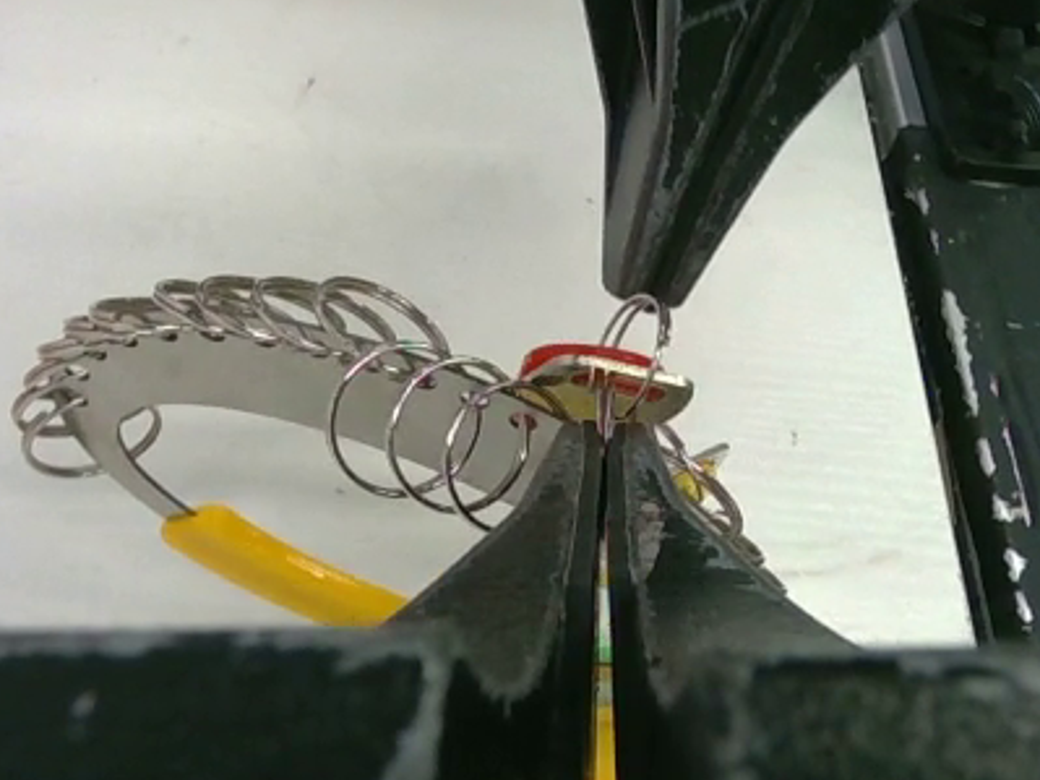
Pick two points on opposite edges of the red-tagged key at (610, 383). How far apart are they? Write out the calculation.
Actual span ~ 2.5 cm
Opposite edges: (521, 377), (690, 389)
Span in pixels = sqrt((690 - 521)**2 + (389 - 377)**2) = 169 px
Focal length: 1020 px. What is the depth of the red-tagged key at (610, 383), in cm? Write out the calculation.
Depth = focal length * actual span / span in pixels = 1020 * 2.5 / 169 = 15.1 cm
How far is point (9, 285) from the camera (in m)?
0.29
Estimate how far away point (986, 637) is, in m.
0.27
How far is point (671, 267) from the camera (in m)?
0.15
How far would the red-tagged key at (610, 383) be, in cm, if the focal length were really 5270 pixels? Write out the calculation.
Depth = focal length * actual span / span in pixels = 5270 * 2.5 / 169 = 78.0 cm
